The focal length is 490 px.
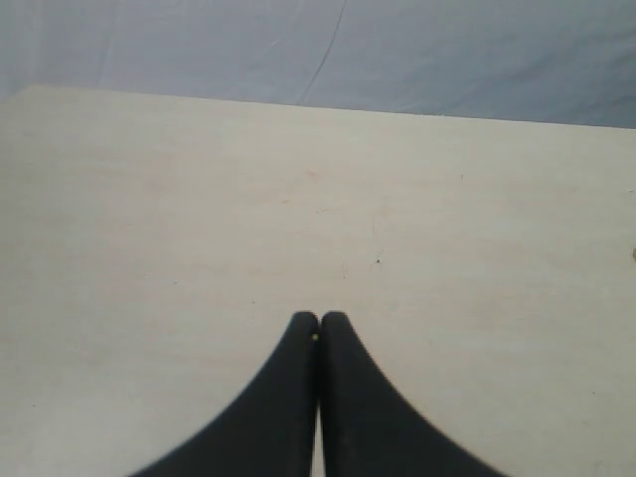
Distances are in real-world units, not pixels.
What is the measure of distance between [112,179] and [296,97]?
0.40 m

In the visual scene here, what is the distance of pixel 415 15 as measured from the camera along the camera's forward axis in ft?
2.47

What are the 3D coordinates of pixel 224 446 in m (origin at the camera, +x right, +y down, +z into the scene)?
(-0.012, 0.030, 0.064)

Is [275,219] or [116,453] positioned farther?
[275,219]

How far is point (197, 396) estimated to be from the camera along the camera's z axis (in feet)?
0.98

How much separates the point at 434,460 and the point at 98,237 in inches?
16.09

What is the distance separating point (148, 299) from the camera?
0.36m

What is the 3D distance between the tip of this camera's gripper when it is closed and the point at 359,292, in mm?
263

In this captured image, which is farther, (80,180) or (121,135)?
(121,135)

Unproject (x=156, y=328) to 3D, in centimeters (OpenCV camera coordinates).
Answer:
(-11.1, 7.8, 34.1)

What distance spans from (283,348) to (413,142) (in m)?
0.54

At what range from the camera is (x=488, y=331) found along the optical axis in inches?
13.94

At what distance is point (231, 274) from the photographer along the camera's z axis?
0.39 m

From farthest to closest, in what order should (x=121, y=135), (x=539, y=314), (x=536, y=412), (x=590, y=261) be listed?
1. (x=121, y=135)
2. (x=590, y=261)
3. (x=539, y=314)
4. (x=536, y=412)

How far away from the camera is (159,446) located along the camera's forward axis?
0.894ft

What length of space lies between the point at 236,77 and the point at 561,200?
52.1 centimetres

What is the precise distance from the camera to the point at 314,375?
0.09m

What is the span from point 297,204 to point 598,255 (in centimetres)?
27.3

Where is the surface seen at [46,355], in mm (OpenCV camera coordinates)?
(-174, 89, 318)

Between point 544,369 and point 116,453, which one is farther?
point 544,369

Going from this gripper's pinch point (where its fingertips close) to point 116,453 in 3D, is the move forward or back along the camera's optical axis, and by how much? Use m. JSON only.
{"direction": "forward", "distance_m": 0.148}

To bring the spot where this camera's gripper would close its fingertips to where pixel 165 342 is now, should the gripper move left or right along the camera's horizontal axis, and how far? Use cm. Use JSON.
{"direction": "left", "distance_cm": 10.3}

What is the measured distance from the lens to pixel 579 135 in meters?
0.65

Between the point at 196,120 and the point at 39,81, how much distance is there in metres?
0.31

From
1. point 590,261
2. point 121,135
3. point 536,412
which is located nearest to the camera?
point 536,412

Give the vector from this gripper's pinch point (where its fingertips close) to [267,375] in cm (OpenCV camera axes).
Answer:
(-1.0, -0.4, -3.4)

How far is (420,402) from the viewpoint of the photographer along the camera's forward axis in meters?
0.30
